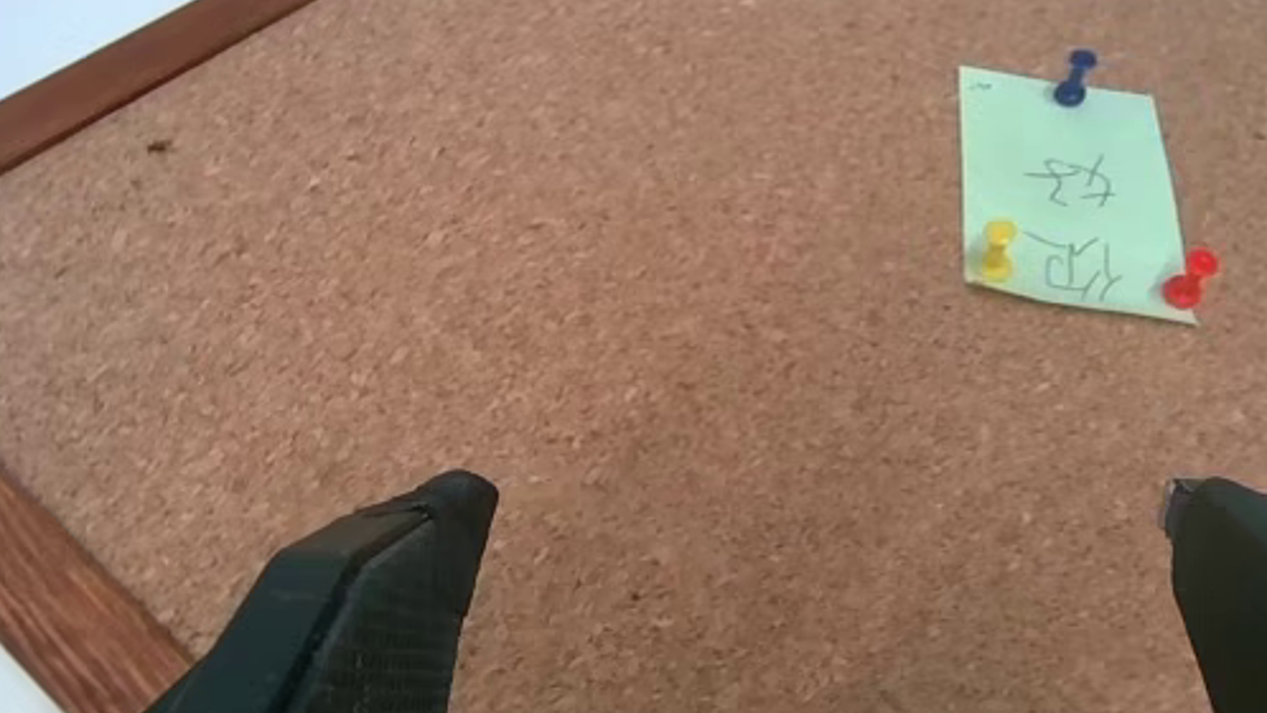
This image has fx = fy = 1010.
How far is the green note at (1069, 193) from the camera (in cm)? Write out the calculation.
Actual size ~ 5.0 cm
Edge pixels: (962, 177), (1173, 209)
Size in pixels = sqrt((1173 - 962)**2 + (209 - 177)**2) = 213 px
Depth = focal length * actual size / size in pixels = 1010 * 5.0 / 213 = 23.7 cm
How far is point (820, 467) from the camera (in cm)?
18.9
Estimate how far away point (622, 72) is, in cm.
24.1
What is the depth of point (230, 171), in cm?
21.6
